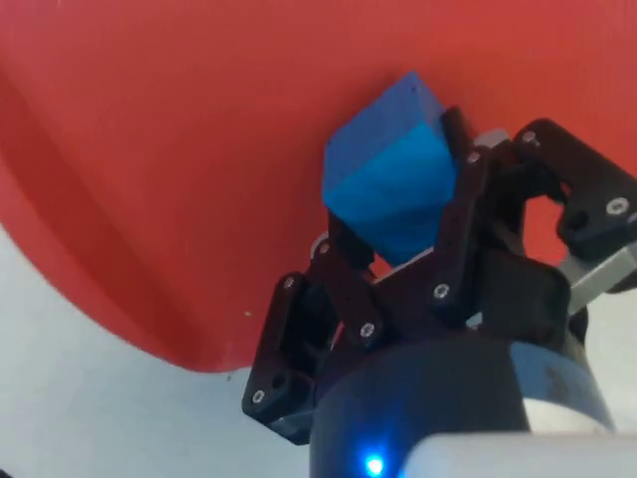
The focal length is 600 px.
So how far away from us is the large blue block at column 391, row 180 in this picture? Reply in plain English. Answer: Measured from the camera, the large blue block at column 391, row 180 is 22.7cm away.
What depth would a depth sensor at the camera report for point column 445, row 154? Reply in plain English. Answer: Point column 445, row 154 is at a depth of 22.0cm.
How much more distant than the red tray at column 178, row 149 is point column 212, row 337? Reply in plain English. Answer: Seen from the camera, point column 212, row 337 lies further off than the red tray at column 178, row 149 by about 8.7cm.
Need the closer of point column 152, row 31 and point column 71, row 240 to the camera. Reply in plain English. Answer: Out of point column 152, row 31 and point column 71, row 240, closest to the camera is point column 152, row 31.
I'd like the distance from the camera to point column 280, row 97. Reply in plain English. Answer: The distance from the camera to point column 280, row 97 is 28.0cm.
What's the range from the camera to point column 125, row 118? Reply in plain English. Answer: In camera coordinates, point column 125, row 118 has a depth of 28.5cm.
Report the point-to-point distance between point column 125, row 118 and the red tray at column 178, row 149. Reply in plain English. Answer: The 3D distance between point column 125, row 118 and the red tray at column 178, row 149 comes to 2.8cm.
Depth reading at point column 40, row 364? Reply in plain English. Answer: The distance from the camera to point column 40, row 364 is 40.6cm.
